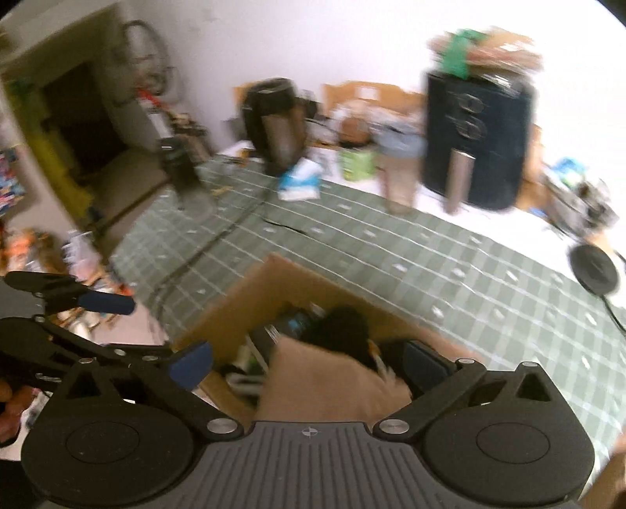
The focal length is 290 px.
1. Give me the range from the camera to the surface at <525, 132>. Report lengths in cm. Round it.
41 centimetres
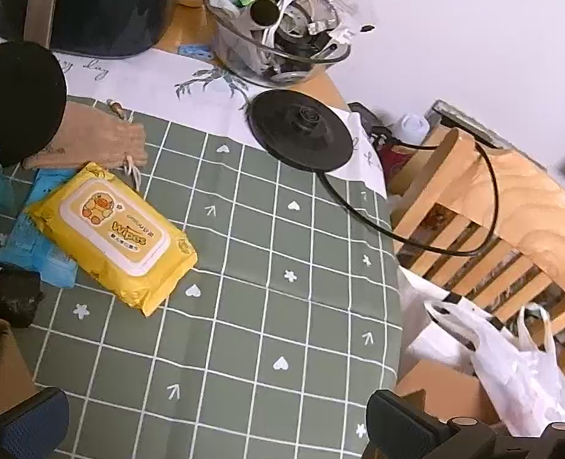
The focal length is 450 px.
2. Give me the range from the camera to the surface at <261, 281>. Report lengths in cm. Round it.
46 centimetres
